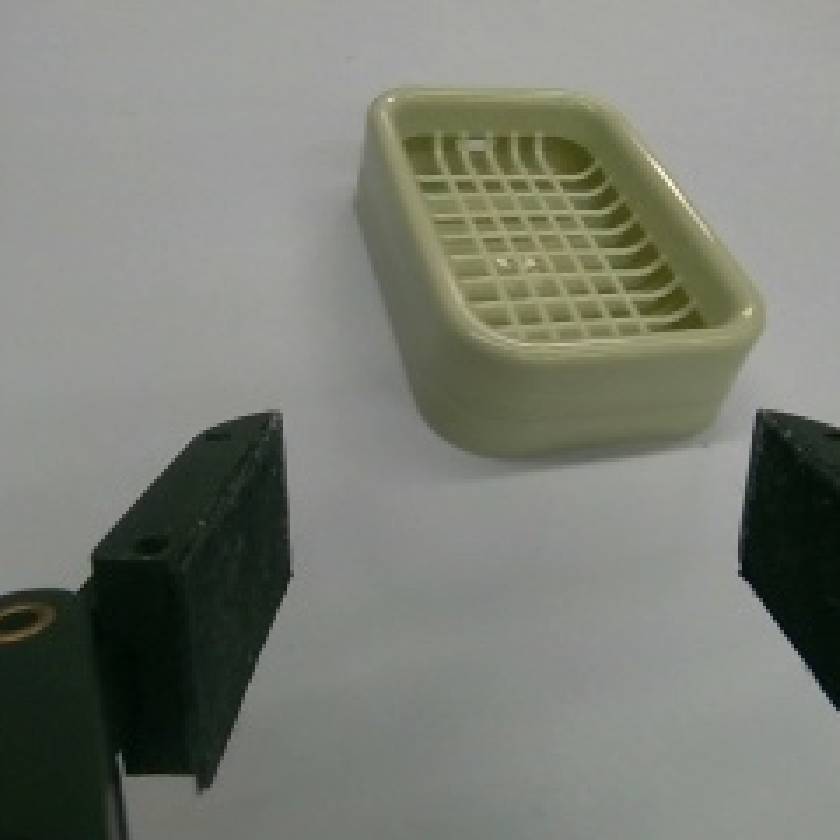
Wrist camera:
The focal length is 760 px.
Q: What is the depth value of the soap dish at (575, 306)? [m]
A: 0.200 m.
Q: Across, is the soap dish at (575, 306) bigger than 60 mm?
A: Yep.
